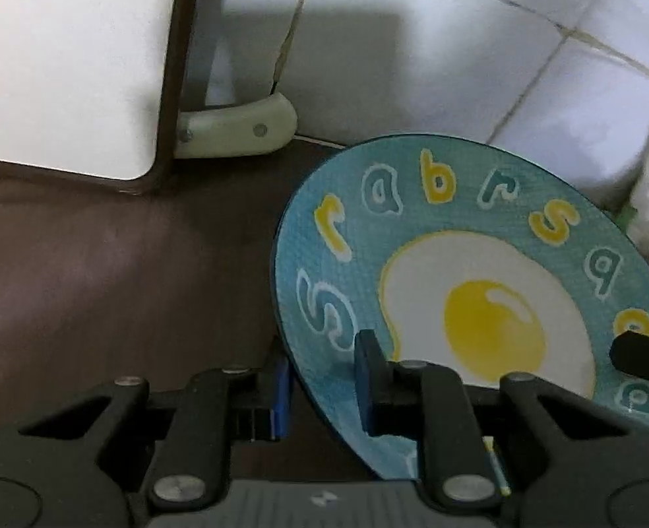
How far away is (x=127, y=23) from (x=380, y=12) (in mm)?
132

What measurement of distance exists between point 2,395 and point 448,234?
0.703ft

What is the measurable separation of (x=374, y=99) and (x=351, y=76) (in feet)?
0.072

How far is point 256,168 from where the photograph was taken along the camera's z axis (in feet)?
0.891

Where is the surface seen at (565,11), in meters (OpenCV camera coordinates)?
(0.137, -0.139, 0.228)

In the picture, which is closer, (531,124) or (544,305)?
(544,305)

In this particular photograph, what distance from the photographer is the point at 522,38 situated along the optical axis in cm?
24.7

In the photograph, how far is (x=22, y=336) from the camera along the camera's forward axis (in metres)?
0.188

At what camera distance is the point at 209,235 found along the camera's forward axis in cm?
24.4

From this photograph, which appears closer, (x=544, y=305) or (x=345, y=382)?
(x=345, y=382)

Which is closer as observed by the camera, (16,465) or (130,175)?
(16,465)

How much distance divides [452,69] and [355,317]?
170mm

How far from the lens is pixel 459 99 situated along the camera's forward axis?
28.7 cm

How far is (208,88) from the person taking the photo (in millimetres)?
272

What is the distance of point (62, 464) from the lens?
62 millimetres

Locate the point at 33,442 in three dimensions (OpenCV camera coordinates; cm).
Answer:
(-4.6, 2.9, 6.5)

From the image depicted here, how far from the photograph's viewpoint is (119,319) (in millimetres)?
209

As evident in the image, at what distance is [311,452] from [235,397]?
0.397 feet

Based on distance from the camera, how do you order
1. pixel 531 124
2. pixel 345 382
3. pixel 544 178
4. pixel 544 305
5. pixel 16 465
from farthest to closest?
1. pixel 531 124
2. pixel 544 178
3. pixel 544 305
4. pixel 345 382
5. pixel 16 465

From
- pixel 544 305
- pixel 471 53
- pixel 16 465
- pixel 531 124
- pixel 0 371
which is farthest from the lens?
pixel 531 124

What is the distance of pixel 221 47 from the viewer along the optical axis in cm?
24.9

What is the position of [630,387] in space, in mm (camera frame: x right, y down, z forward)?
(131, 55, 179)

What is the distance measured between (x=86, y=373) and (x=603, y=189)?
1.274 ft
